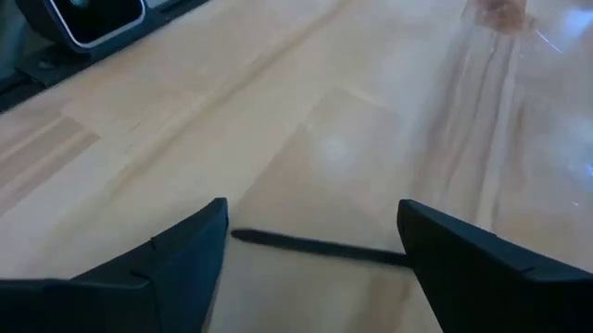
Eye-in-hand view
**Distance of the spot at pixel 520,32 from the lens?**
~22.3 centimetres

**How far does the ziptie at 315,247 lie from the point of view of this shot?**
~10.7 centimetres

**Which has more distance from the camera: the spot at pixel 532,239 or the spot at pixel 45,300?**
The spot at pixel 532,239

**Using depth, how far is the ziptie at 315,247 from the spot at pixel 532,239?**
~8.9 centimetres

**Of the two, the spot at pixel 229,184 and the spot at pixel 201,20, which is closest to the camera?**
The spot at pixel 229,184

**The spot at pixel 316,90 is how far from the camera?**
~15.8 centimetres

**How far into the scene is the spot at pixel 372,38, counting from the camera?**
~19.4 centimetres

